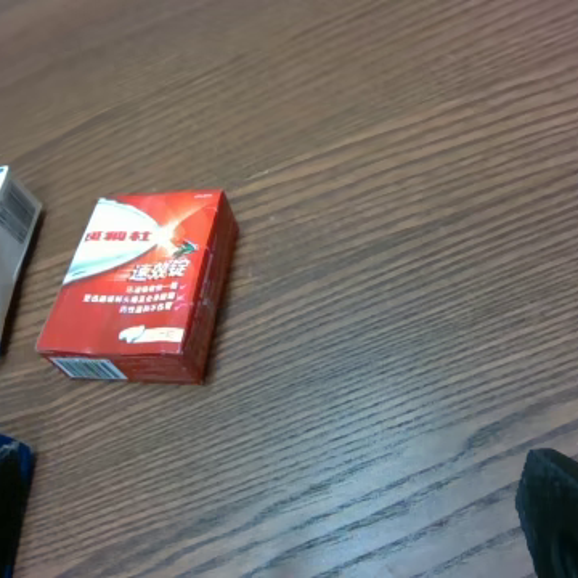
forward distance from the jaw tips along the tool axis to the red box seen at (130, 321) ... 0.12 meters
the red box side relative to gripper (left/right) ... left
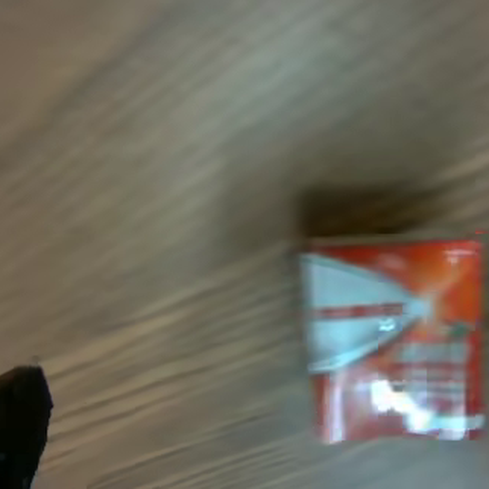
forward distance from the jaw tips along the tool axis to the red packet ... 0.10 meters
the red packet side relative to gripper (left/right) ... right
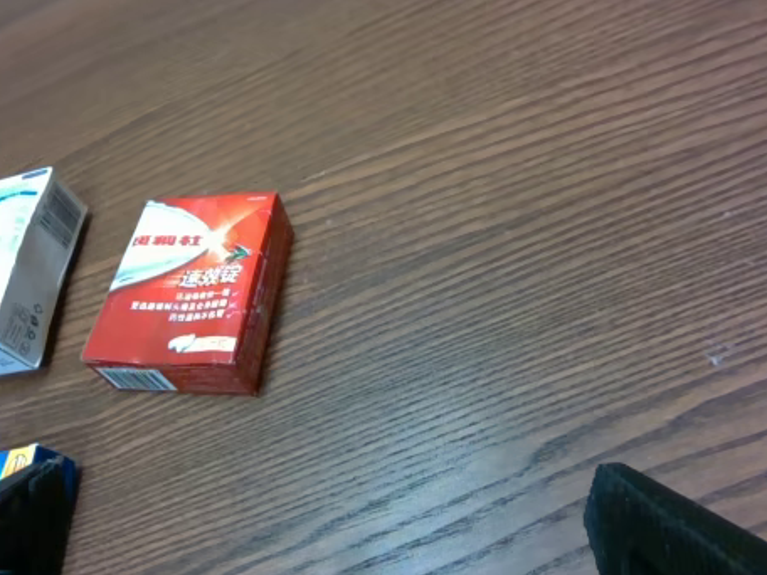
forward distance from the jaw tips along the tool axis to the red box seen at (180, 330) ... 0.12 meters
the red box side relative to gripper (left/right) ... left
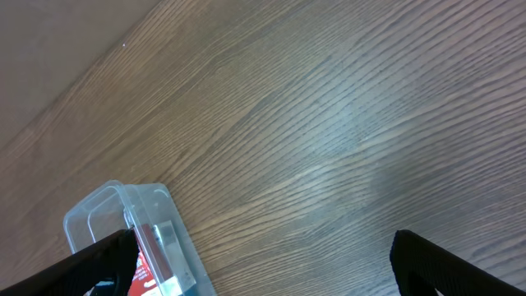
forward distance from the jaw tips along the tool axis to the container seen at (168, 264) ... 0.20 meters
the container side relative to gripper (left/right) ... left
